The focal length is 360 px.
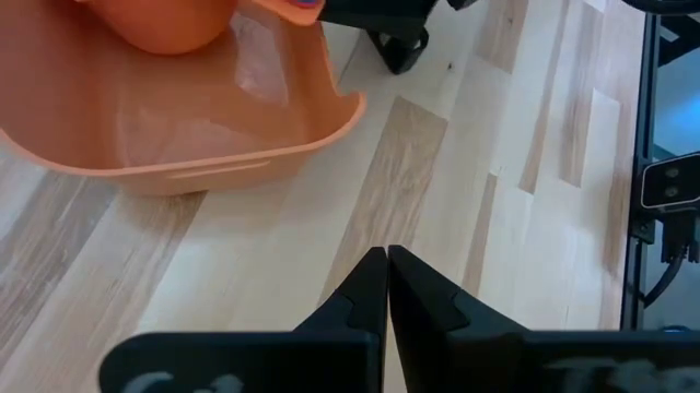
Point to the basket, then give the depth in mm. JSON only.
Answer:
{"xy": [219, 142], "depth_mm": 218}

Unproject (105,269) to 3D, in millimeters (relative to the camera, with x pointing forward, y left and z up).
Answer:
(187, 132, -36)

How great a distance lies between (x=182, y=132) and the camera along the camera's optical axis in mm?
213

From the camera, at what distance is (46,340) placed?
0.170m

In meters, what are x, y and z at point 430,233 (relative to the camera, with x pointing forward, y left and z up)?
(0.255, -0.055, -0.023)

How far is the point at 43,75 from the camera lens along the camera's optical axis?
0.515 ft

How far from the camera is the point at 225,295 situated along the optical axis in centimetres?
20.2

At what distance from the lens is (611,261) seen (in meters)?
0.300

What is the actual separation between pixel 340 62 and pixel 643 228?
300 millimetres

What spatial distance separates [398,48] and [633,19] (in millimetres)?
330

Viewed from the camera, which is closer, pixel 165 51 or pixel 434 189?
pixel 165 51

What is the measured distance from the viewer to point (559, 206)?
0.977 ft

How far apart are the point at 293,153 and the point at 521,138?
226 mm

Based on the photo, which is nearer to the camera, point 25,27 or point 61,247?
point 25,27

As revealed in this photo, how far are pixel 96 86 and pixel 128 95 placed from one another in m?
0.016

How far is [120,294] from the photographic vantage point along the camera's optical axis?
0.186 metres

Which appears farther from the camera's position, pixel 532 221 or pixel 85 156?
pixel 532 221

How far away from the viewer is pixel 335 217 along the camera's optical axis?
0.235m
